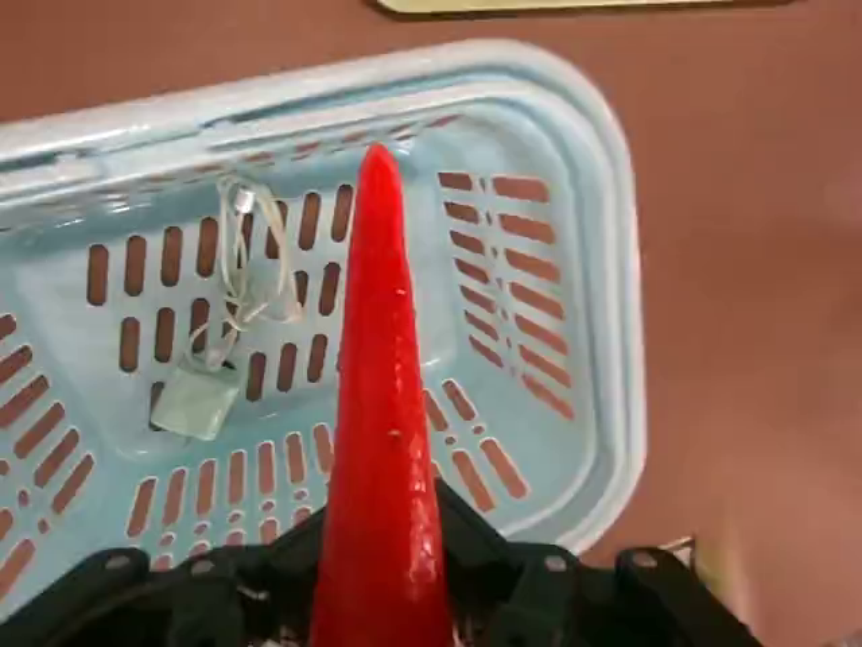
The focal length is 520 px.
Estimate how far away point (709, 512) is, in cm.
55.5
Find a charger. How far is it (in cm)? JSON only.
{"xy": [197, 403], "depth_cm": 33.0}
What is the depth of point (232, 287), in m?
0.337
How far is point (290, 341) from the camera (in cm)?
36.1
